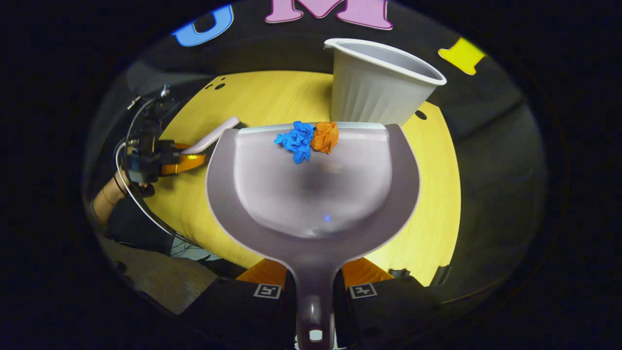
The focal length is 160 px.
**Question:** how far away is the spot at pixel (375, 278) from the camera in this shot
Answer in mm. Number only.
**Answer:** 75

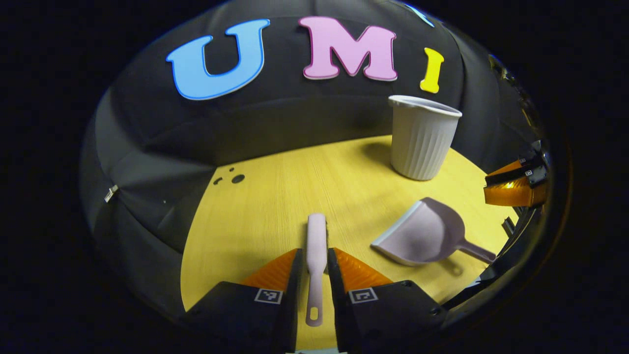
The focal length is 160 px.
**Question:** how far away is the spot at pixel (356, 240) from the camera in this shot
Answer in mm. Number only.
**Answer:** 294

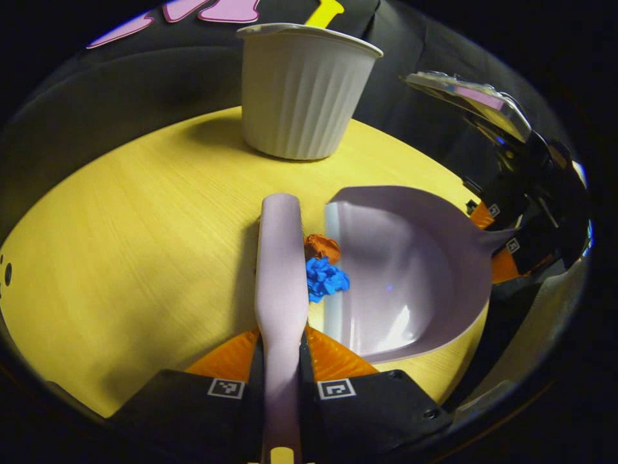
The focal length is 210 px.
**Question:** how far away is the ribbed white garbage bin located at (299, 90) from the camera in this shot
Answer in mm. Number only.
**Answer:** 196

